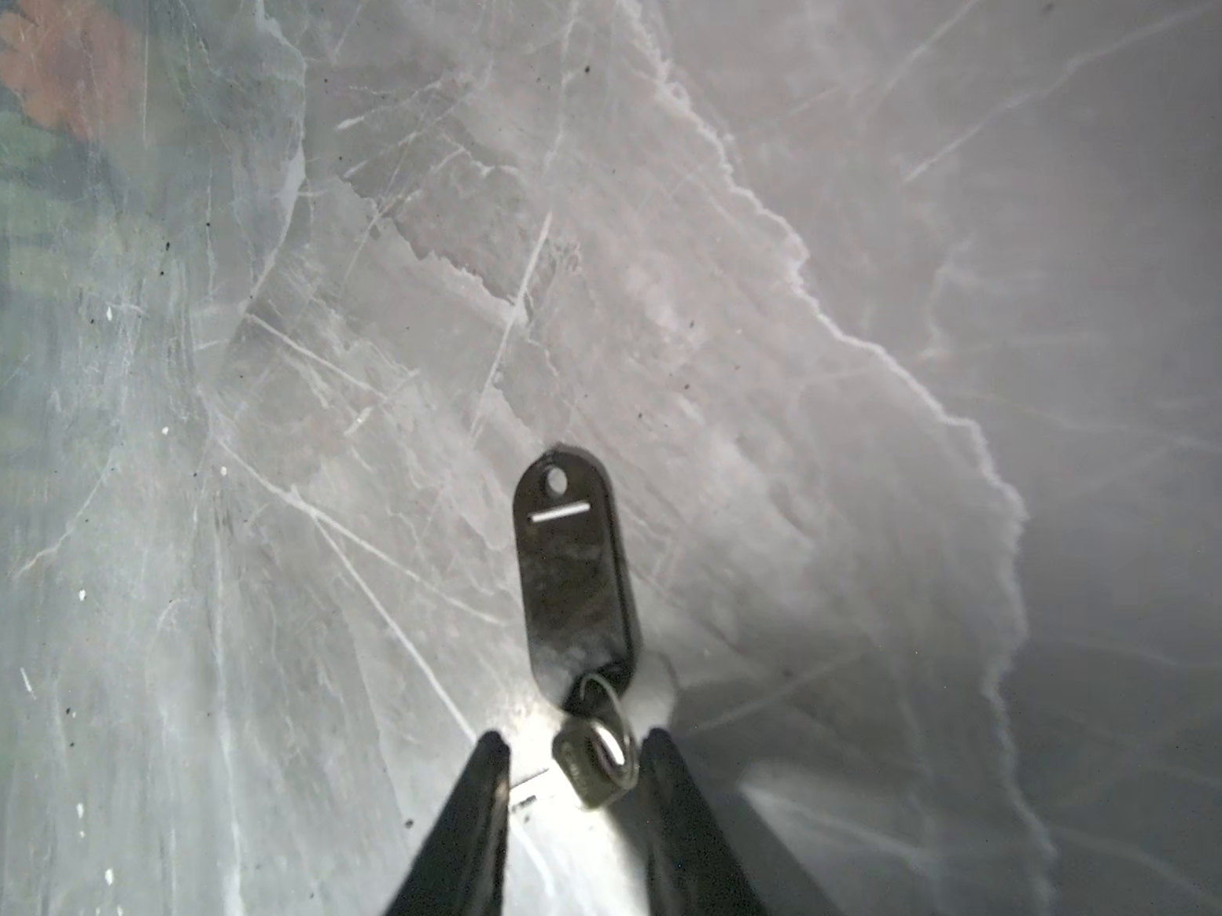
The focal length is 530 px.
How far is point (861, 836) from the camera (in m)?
0.082
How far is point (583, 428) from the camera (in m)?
0.111
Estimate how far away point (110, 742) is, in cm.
18.1
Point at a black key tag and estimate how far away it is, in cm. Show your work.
Position in the image: (572, 572)
Edge pixels: (522, 587), (627, 575)
Size in the image = sqrt((627 - 522)**2 + (587 - 575)**2) = 106 px
Physical size ~ 2.2 cm
Distance from the camera = focal length * physical size / size in the image = 530 * 2.2 / 106 = 11.0 cm
